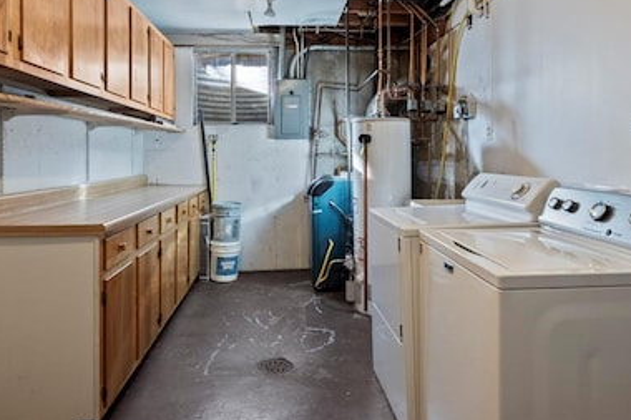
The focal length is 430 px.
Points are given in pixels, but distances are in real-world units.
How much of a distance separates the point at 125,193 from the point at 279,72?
190cm

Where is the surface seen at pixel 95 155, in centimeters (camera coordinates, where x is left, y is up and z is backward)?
(168, 44, -322)

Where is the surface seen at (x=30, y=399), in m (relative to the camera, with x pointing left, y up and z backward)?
(1.19, -0.77, -1.89)

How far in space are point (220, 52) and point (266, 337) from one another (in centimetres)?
284

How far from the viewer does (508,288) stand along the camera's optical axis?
1.14 m

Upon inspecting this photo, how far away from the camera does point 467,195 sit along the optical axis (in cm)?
250

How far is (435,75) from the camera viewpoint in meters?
3.52

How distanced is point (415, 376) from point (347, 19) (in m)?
2.95

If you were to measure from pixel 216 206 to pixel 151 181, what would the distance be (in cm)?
85

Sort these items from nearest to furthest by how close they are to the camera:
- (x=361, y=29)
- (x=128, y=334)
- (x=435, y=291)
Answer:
(x=435, y=291) → (x=128, y=334) → (x=361, y=29)

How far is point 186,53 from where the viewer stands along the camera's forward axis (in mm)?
4164

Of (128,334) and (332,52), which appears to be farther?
(332,52)

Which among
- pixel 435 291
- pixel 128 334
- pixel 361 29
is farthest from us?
pixel 361 29

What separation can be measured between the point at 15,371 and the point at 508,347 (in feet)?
6.26

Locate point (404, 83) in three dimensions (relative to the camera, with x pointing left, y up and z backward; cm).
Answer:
(-73, 105, -342)

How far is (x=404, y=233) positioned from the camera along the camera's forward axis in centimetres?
181

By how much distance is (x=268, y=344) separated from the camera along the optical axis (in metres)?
2.85

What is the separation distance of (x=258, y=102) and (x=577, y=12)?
306 centimetres

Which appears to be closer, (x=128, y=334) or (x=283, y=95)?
(x=128, y=334)

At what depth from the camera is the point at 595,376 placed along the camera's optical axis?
1.18m

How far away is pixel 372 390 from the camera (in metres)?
2.33

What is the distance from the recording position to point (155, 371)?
250 cm
